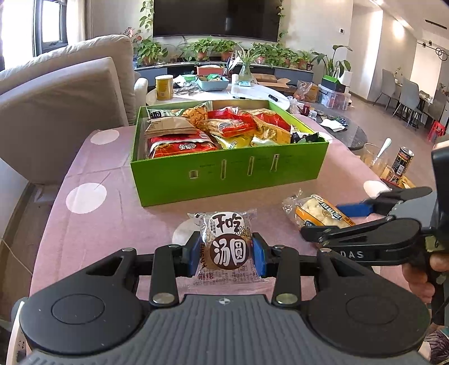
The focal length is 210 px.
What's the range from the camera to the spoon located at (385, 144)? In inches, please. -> Depth: 18.1 in.
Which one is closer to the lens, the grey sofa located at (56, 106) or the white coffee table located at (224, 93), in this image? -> The grey sofa is closest.
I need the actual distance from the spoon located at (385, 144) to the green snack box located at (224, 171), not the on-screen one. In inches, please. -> Roughly 20.2 in in a straight line.
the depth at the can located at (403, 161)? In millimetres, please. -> The camera is 439 mm from the can located at (403, 161).
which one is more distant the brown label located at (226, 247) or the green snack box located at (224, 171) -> The green snack box is farther.
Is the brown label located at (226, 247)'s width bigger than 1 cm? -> yes
